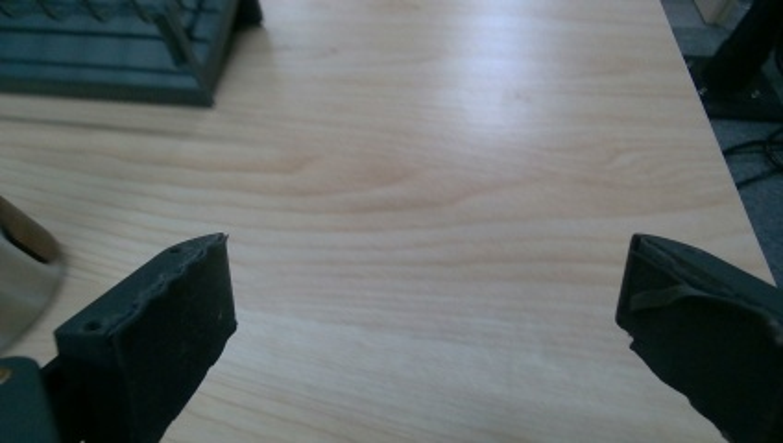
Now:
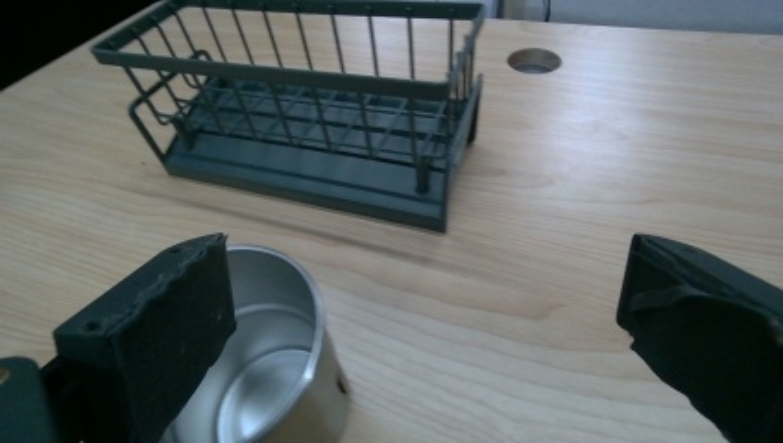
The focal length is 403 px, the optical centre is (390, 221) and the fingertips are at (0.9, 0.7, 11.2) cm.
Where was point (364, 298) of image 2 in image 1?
[107, 177]
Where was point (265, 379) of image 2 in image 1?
out of view
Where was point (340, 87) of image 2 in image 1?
out of view
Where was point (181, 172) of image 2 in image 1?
out of view
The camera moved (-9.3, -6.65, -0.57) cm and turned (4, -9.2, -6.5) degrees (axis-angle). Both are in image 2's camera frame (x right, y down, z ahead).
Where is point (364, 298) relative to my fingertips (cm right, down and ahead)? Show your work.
In image 1: (107, 177)
Lens distortion: small
Without the rotation = (107, 177) rotated by (-4, 9.2, 6.5) degrees = (200, 183)
Parallax in x = 200 - 364 = -164 px
Pixels from centre = 200 - 390 = -190 px
Depth = (focal length · move right - pixels from centre · move ahead) / parallax = (403 · (-9.3) - (-190) · (-0.57)) / (-164) = (-3747.9 - 108.3) / (-164) = -3856.2 / (-164) = 23.5 cm
Right of the camera = (x - centre x) · depth / focal length = (364 - 390) · 23.5 / 403 = -1.5 cm
Down from the camera = (y - centre y) · depth / focal length = (298 - 221) · 23.5 / 403 = 4.5 cm
Offset = (right, down, depth) - fingertips = (-1.5, 4.5, 23.5) - (0.9, 0.7, 11.2) = (-2.4, 3.8, 12.3) cm
Between the fingers? no
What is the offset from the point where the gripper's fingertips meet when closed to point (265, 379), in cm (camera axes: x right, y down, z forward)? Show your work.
In image 1: out of view, so can't triangulate
Depth ≈ 19.3 cm
Right of the camera = (x - centre x) · depth / focal length = (265 - 390) · 19.3 / 403 = -6.0 cm
Down from the camera = (y - centre y) · depth / focal length = (379 - 221) · 19.3 / 403 = 7.6 cm
Offset = (right, down, depth) - fingertips = (-6.0, 7.6, 19.3) - (0.9, 0.7, 11.2) = (-6.9, 6.9, 8.1) cm
Between the fingers? no
